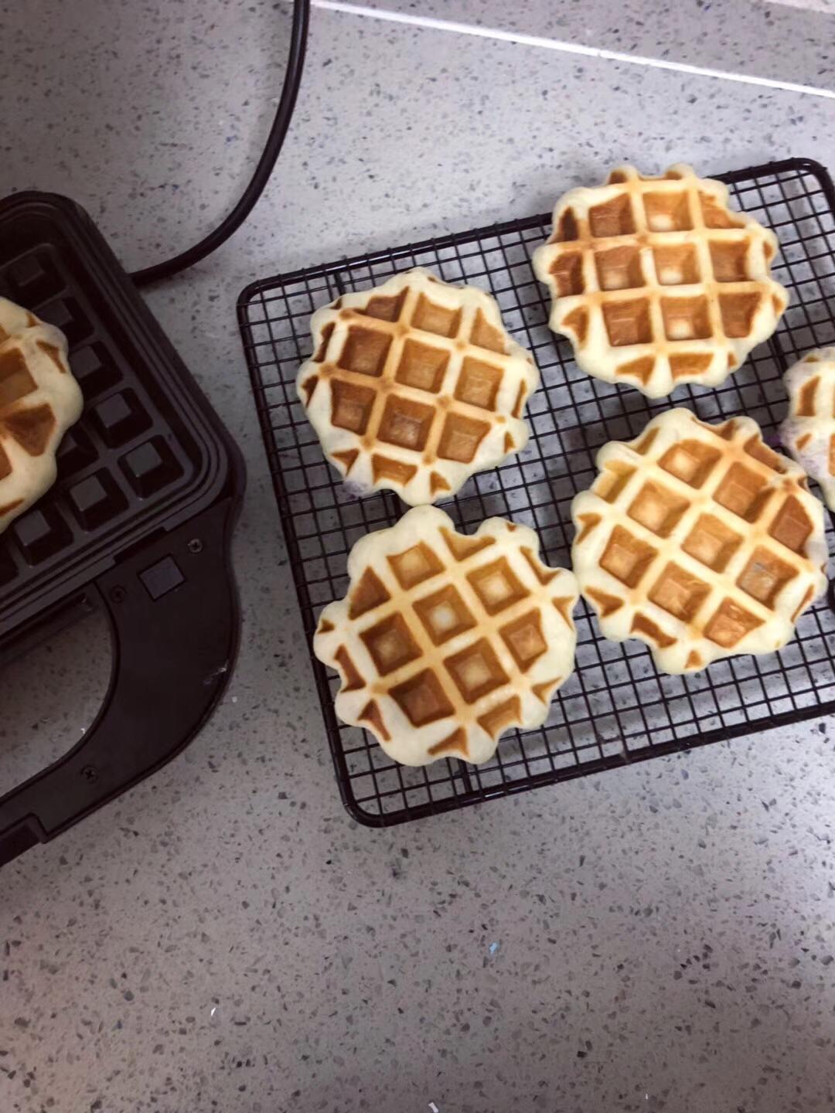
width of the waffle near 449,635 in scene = 3.9 inches
